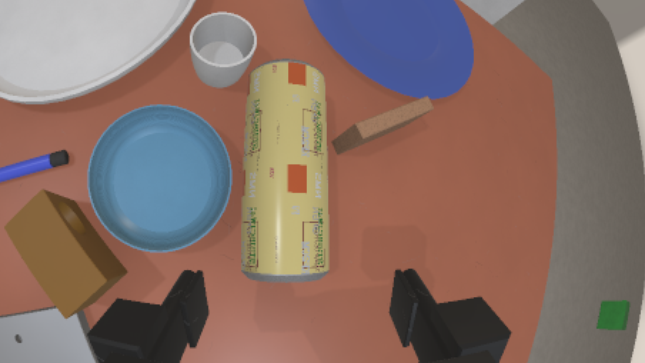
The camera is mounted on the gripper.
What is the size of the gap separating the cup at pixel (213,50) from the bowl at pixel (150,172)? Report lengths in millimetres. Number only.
30
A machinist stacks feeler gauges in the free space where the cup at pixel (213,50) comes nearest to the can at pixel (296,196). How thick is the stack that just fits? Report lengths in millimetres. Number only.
7
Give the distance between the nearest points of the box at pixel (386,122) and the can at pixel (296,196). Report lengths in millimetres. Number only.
16
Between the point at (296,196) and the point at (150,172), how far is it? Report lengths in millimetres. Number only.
100
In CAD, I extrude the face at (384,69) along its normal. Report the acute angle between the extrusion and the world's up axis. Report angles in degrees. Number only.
10
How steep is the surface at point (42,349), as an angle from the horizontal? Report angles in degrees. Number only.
0
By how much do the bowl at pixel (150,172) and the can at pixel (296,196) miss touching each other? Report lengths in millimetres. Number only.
7
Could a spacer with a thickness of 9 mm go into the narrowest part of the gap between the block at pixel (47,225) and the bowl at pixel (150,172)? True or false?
true
